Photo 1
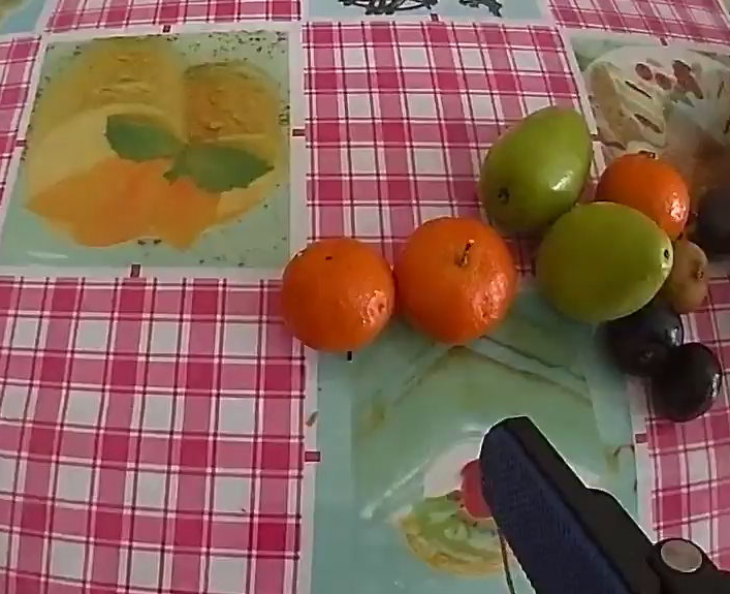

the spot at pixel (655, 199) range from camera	212mm
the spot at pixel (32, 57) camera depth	250mm
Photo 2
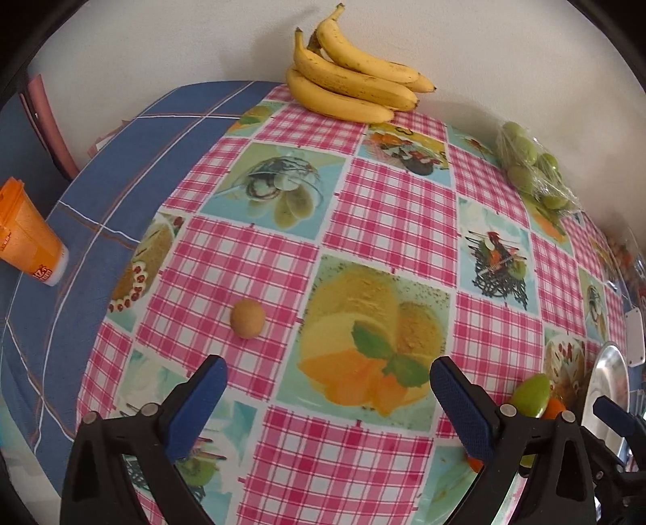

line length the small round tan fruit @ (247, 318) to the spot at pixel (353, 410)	94mm
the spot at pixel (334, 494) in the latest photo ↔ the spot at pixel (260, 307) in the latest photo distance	143mm
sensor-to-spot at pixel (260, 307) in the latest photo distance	162mm
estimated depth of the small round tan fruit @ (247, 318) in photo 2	153mm
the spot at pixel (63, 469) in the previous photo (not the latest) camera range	190mm
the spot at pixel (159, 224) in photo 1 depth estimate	227mm
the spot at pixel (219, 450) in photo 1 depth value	200mm
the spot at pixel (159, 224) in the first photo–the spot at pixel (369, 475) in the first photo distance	119mm
